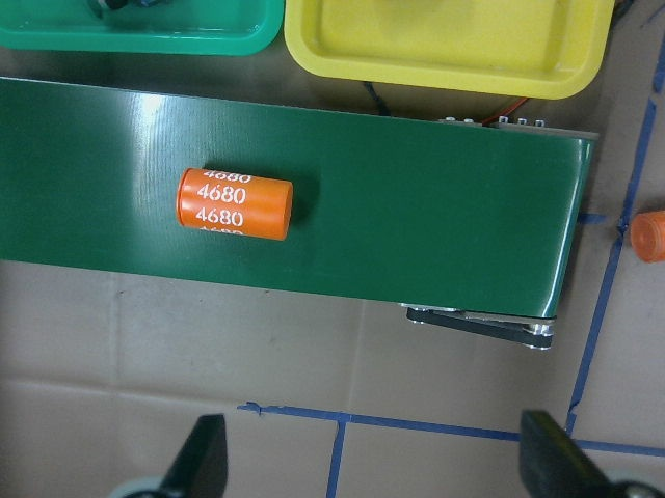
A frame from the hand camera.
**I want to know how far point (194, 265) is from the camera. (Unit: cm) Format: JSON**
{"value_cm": 40.3}

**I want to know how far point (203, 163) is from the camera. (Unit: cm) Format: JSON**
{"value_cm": 38.4}

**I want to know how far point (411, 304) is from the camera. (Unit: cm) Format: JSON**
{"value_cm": 40.8}

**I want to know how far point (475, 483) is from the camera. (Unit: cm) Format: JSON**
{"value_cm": 52.8}

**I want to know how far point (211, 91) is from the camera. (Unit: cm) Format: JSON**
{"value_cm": 43.8}

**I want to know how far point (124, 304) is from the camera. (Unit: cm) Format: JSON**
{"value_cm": 48.7}

